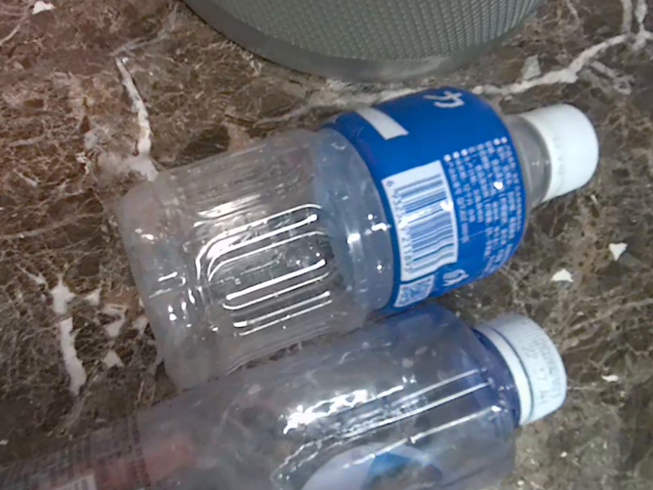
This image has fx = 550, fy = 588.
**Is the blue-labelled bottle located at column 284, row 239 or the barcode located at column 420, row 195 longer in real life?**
The blue-labelled bottle

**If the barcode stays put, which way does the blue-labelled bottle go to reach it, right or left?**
Right

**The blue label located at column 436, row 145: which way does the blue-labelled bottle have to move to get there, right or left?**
Right

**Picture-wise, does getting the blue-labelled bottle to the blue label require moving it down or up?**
Up

